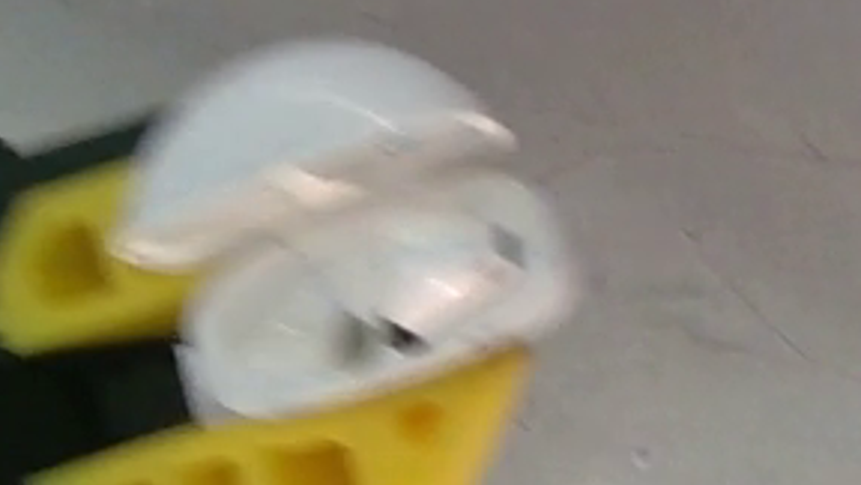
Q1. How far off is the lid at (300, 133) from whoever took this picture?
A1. 13.0 centimeters

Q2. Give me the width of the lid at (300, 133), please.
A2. 1.9 centimeters

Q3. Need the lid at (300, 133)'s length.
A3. 3.8 centimeters

